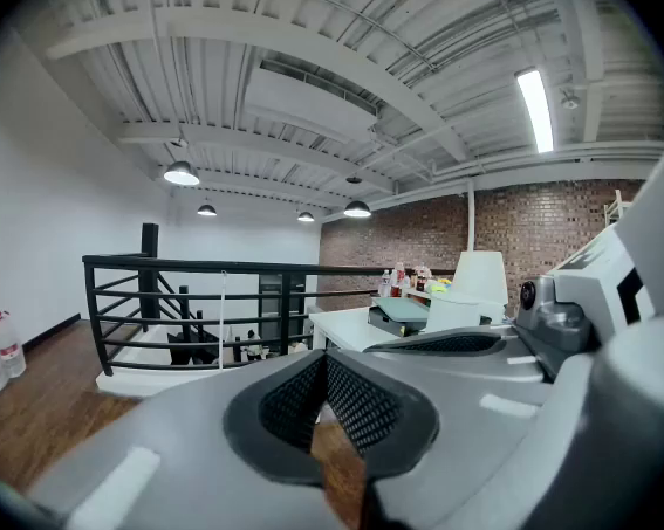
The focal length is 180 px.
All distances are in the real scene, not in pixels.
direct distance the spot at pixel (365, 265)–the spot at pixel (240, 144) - 4.04 metres
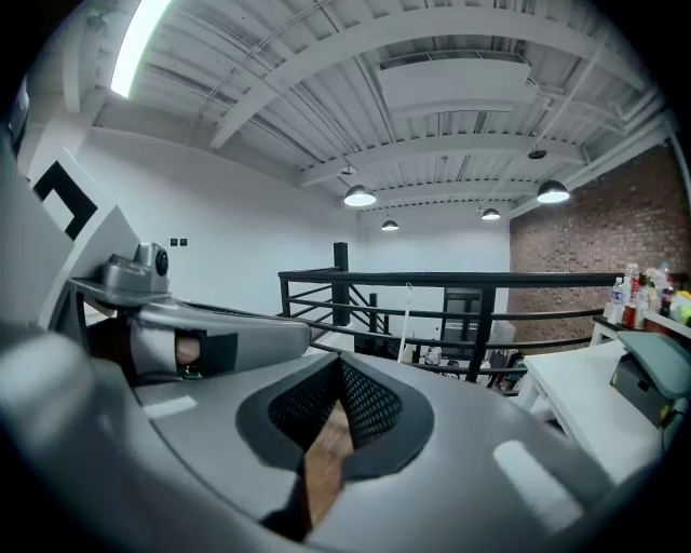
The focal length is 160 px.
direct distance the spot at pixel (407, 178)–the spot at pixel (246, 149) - 3.43 metres
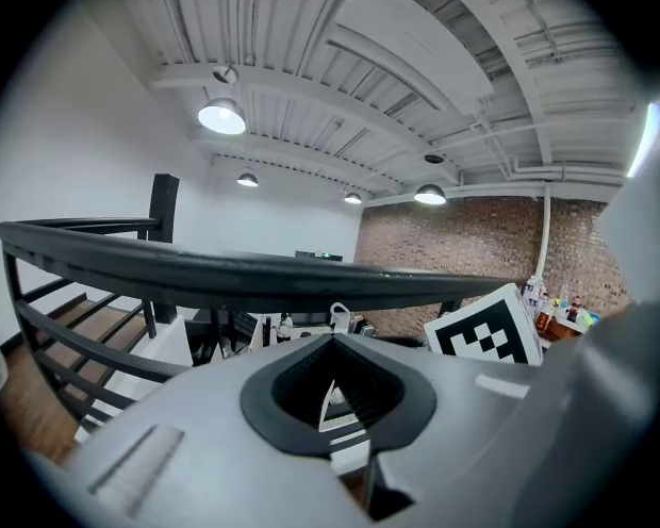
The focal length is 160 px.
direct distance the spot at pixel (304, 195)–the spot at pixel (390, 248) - 3.29 metres
